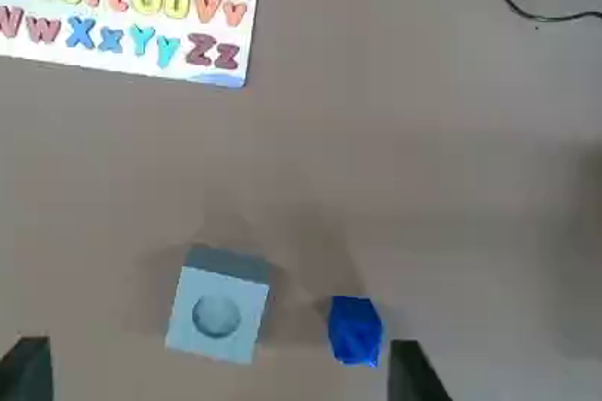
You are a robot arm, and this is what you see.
Question: Now find how far the blue toy at (354, 329) is from the grey block at (218, 311).
Answer: About 5.6 in.

Question: how wide the blue toy is?
Answer: I'd put it at 2.2 in.

Question: Along the viewing direction, how far away is the grey block?
Answer: The grey block sits about 23.5 in away.

